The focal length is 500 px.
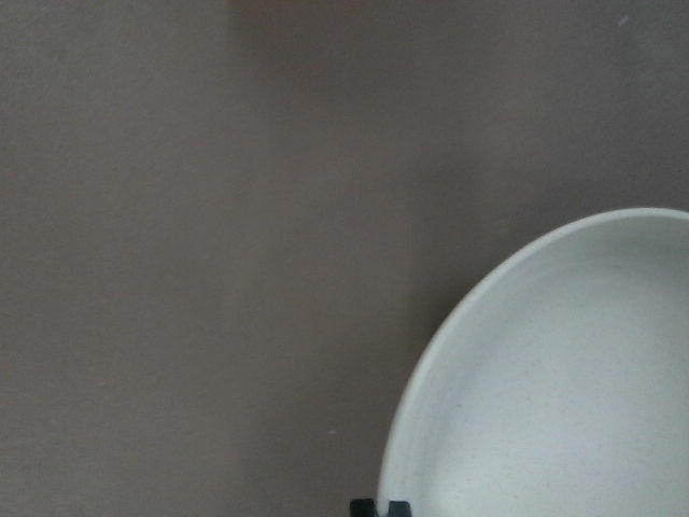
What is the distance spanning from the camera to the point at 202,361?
21.0cm

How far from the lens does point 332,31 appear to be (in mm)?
219

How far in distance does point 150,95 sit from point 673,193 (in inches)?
9.46

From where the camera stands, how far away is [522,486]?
0.190 meters

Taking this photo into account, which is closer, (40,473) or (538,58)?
(40,473)

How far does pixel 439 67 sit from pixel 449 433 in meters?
0.155

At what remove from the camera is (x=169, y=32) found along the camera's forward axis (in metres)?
0.213

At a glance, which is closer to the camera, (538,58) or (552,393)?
(552,393)

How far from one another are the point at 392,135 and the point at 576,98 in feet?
0.288

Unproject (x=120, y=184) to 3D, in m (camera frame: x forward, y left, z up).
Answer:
(0.210, 0.094, 0.032)

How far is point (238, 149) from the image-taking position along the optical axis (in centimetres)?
21.4

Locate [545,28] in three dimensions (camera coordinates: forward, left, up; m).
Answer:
(0.228, -0.091, 0.106)

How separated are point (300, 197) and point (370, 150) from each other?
0.037m

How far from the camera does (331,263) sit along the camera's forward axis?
21.7 cm

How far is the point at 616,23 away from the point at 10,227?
28.2cm

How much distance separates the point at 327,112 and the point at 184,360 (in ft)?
0.401

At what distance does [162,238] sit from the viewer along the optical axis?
0.211 m

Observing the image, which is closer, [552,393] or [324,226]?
[552,393]

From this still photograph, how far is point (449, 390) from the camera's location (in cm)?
18.1

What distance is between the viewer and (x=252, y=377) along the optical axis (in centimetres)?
21.1

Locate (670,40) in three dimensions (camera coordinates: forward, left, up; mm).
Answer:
(234, -153, 104)
